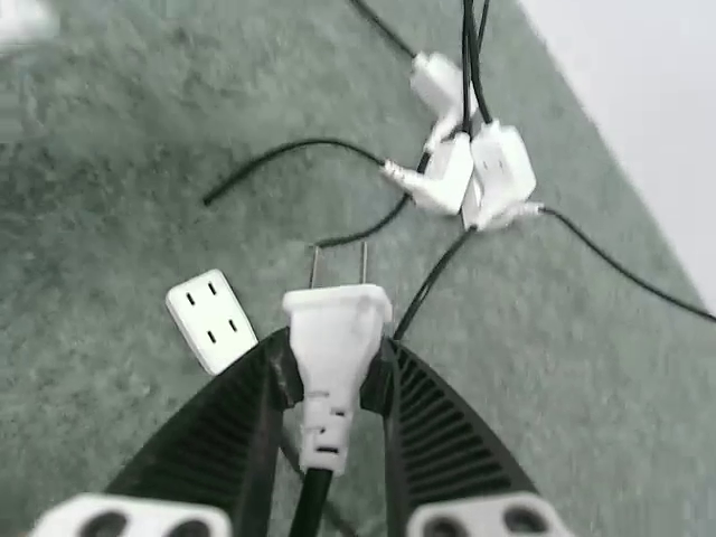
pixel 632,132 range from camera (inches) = 17.8
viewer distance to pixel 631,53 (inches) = 16.6
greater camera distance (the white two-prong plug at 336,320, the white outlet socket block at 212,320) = white outlet socket block
